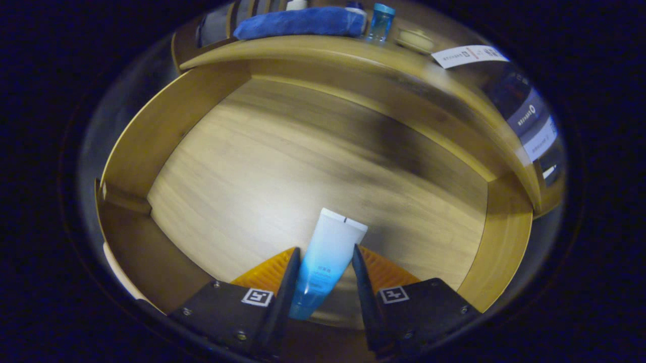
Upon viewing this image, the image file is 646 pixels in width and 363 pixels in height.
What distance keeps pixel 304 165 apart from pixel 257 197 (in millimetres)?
62

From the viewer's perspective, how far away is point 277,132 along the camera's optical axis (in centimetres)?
18.2

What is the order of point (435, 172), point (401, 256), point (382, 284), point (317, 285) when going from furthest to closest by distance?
point (435, 172) → point (401, 256) → point (317, 285) → point (382, 284)

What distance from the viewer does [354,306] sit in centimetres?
13.2

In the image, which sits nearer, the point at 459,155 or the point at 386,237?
the point at 386,237

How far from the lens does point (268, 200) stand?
0.517ft

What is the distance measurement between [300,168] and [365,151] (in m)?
0.08

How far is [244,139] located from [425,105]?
22.9 cm

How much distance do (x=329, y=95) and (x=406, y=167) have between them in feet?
0.53

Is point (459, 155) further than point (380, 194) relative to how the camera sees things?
Yes

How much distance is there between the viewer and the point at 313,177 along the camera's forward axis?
0.17m

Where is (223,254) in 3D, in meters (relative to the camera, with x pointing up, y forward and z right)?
(-0.081, 0.138, -0.112)

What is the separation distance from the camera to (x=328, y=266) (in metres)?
0.13

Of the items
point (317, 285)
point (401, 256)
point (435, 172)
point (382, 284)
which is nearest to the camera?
point (382, 284)

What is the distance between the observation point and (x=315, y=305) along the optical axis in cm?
11.8

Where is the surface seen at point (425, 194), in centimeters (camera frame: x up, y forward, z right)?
(-0.8, 17.1, 11.6)

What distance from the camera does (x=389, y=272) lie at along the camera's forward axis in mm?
96

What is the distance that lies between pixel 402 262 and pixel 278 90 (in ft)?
1.03

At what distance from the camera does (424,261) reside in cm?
14.5

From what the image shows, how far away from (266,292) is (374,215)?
12.6 cm

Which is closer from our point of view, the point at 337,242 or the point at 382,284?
the point at 382,284

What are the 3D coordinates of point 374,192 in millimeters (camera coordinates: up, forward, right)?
(-5, 167, 49)

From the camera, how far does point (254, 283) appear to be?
0.08 metres
